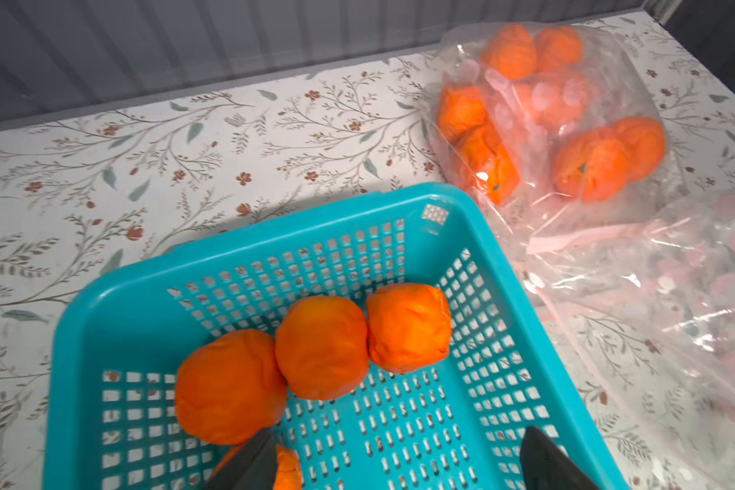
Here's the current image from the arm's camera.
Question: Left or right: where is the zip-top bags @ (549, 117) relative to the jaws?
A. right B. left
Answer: A. right

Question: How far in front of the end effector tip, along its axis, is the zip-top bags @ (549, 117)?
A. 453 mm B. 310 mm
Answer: B. 310 mm

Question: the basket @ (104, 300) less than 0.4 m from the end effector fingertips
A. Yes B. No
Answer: A. Yes

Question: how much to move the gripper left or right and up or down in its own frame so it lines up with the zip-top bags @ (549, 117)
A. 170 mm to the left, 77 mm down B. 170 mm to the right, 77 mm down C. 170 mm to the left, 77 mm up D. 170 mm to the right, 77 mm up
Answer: D. 170 mm to the right, 77 mm up

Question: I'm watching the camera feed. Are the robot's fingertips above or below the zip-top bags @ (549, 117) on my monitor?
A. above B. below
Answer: B. below

